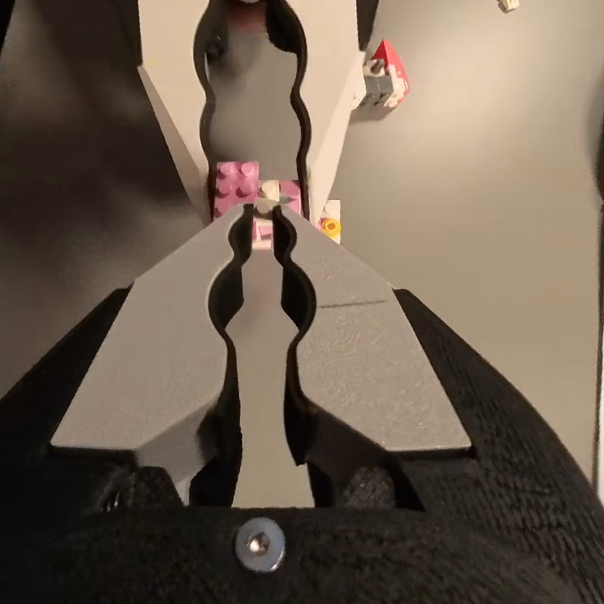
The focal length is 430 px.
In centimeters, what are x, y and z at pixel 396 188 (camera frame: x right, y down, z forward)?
(5.2, -6.5, 24.0)

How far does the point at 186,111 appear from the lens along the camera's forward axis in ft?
0.458

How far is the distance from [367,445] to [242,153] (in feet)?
0.623

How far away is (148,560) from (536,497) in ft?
0.167

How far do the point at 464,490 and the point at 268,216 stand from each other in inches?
4.23

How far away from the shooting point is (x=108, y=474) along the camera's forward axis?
0.206 ft

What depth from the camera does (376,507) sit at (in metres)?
0.061

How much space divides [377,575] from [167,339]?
51 millimetres

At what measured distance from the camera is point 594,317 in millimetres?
259

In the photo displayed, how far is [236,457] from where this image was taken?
21.3cm

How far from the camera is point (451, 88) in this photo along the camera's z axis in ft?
0.824

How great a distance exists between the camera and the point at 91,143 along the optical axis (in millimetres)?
207

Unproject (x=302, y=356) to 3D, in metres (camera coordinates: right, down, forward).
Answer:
(0.000, 0.009, 0.082)

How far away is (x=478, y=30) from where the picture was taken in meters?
0.257

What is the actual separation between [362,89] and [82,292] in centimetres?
17.7

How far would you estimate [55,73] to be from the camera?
20.5 cm

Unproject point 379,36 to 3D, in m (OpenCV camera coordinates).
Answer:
(0.046, -0.160, 0.244)
